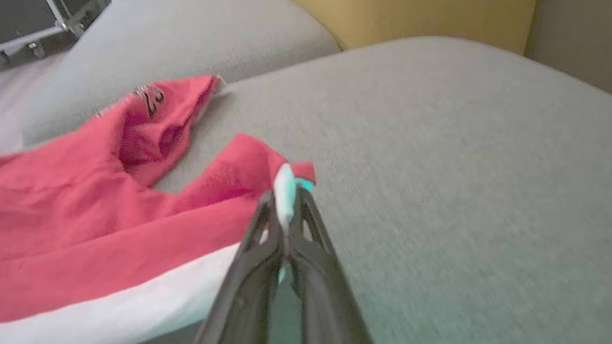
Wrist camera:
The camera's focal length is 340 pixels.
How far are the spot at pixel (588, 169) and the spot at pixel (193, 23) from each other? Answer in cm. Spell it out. sixty-four centimetres
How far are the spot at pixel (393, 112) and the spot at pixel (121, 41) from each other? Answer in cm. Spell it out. fifty-eight centimetres
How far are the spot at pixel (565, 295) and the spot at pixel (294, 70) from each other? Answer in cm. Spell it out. thirty-two centimetres
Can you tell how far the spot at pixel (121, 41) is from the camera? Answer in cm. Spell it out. sixty-three centimetres
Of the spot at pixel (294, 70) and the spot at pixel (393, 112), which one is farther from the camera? the spot at pixel (294, 70)
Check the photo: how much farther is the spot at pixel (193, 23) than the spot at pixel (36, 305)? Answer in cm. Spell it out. fifty centimetres
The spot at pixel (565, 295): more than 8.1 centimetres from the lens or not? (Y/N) Y
